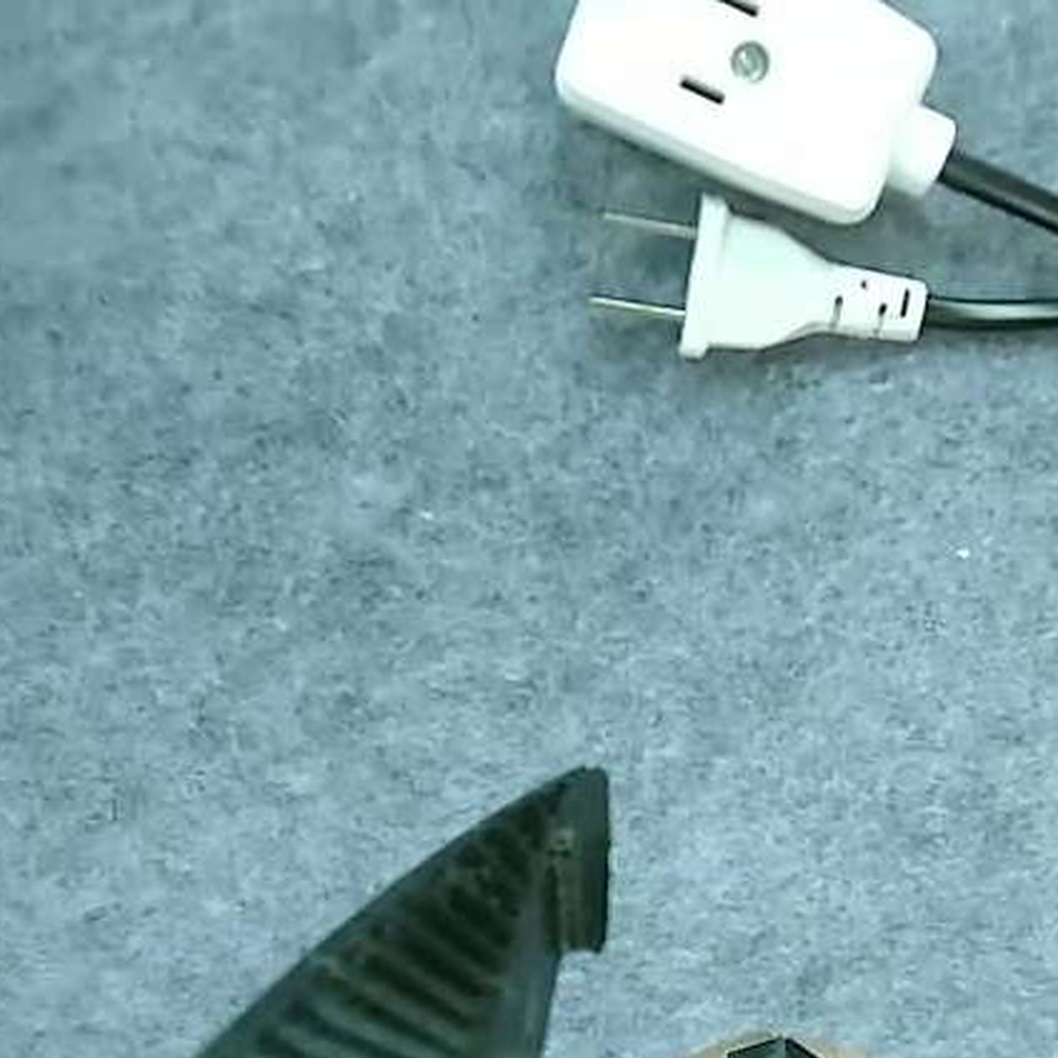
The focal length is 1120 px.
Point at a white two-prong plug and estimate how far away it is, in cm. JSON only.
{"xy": [761, 288], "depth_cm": 17.4}
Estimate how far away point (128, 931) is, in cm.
22.4
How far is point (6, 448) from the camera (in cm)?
19.4
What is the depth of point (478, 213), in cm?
18.1
